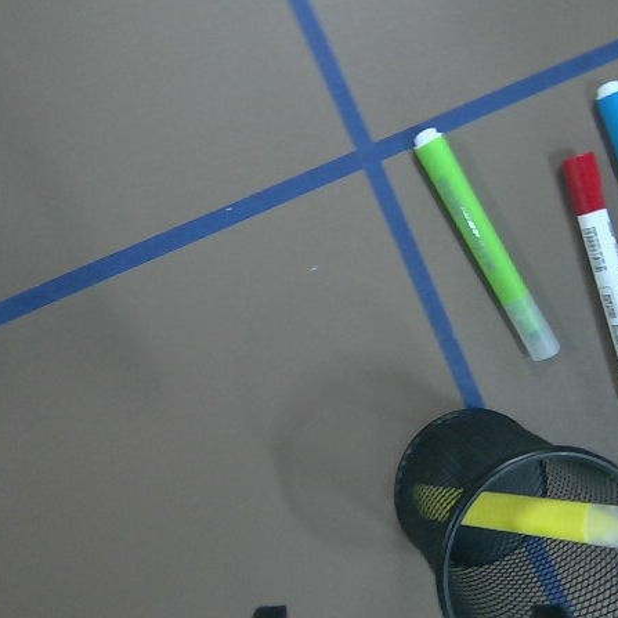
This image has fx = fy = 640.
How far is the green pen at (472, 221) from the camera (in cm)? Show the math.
Actual span ≈ 13.3 cm
Opposite edges: (423, 132), (547, 357)
Span in the image = √((547 - 423)² + (357 - 132)²) = 257 px
Distance = focal length × actual span / span in the image = 640 × 13.3 / 257 = 33.1 cm
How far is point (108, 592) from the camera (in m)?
0.31
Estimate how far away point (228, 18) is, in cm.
31.9
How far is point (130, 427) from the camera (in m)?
0.31
